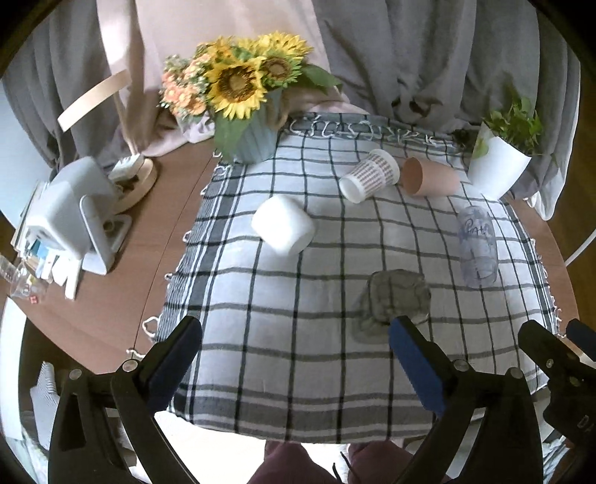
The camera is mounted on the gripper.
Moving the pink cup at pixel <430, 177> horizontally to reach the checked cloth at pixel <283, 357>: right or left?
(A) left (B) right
A
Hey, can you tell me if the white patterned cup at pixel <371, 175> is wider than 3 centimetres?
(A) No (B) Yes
B
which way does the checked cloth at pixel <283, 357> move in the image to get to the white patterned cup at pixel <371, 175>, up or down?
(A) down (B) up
B
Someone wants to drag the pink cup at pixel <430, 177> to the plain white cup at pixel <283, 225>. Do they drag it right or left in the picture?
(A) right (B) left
B
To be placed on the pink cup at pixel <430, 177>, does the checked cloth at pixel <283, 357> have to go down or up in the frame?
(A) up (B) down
A
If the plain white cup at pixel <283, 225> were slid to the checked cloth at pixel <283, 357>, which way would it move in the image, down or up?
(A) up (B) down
B
